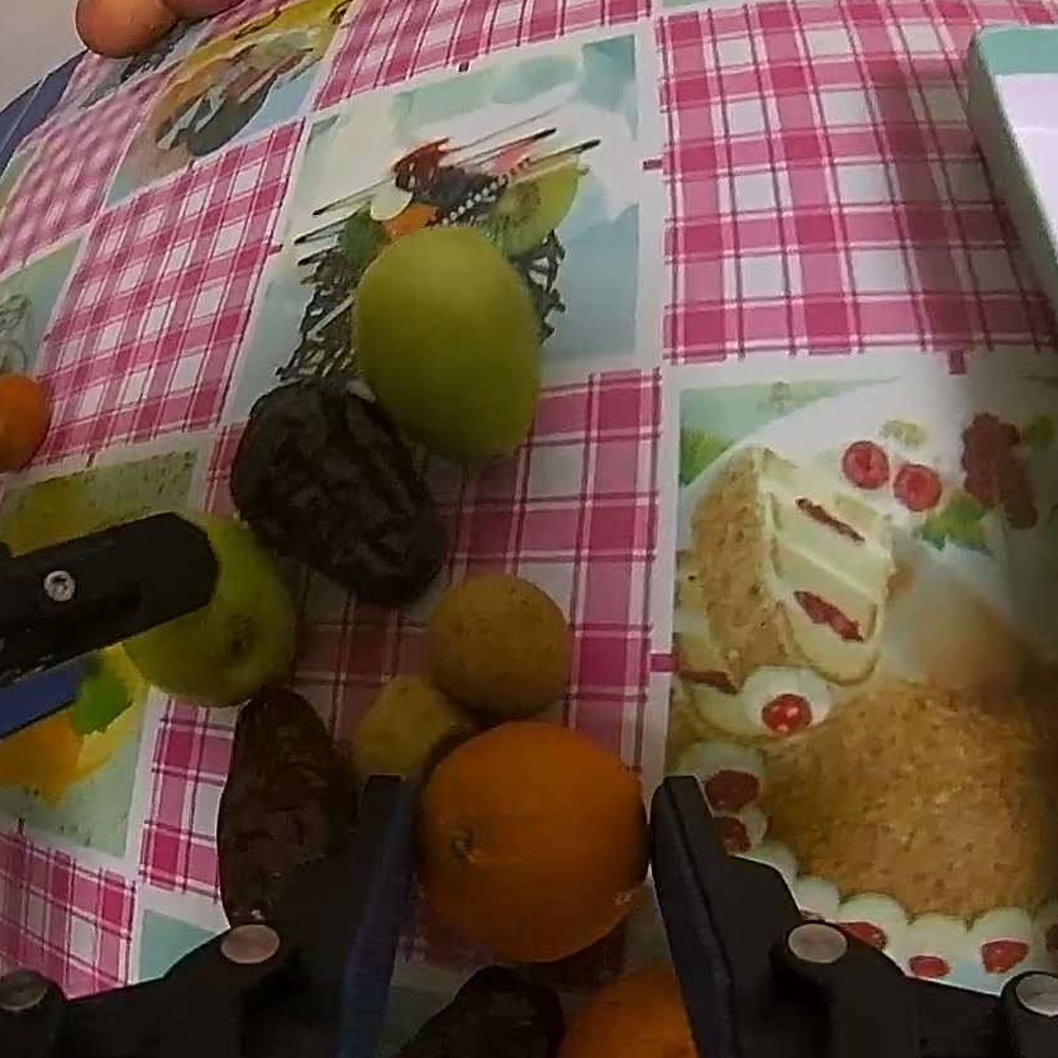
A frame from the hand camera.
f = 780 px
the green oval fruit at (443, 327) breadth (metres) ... 0.036
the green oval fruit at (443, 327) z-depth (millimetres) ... 138
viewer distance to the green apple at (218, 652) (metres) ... 0.146
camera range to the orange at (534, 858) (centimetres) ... 10.0
